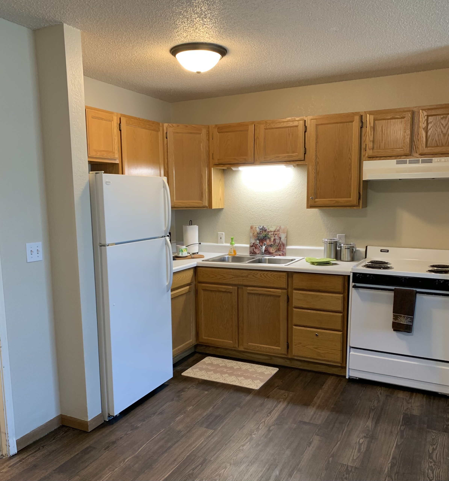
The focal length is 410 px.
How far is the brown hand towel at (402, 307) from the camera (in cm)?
294.3
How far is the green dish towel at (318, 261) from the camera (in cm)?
348.8
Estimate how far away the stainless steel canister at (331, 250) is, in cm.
367.6
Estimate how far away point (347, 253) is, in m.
3.641
